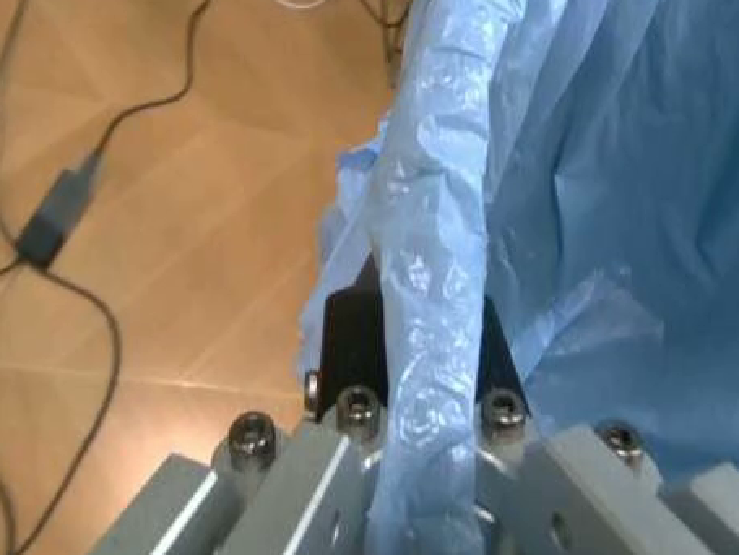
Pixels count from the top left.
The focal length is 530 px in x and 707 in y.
I want the one farther from the camera, point (174, 393) or point (393, 33).
Answer:
That would be point (393, 33).
What distance is point (216, 348) from the camera at? Round it.
Answer:
Looks like 88 cm.
In three-dimensional space, how far apart are point (281, 81) and point (393, 33)? Round it.
Answer:
Just about 29 cm.
what depth is point (281, 81) at
Round it.
Answer:
Close to 109 cm.
